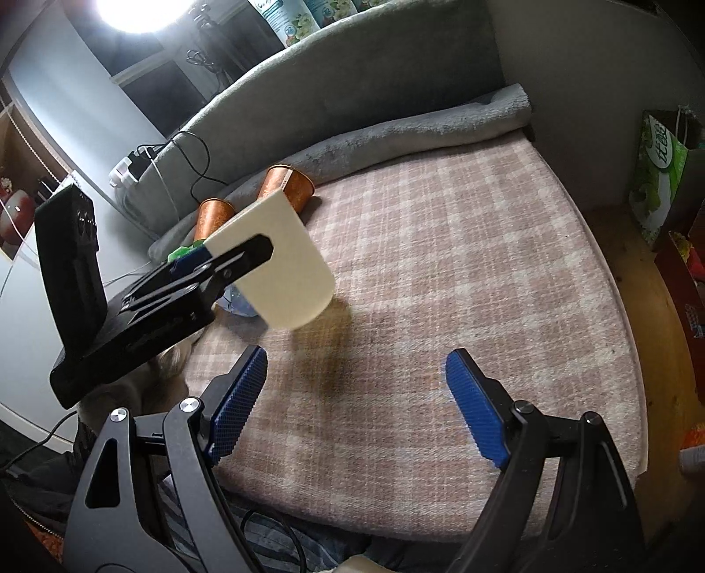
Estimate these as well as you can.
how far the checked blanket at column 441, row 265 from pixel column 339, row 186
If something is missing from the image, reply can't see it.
20.4 cm
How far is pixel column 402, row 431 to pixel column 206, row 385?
23.9 cm
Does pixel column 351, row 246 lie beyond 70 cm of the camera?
no
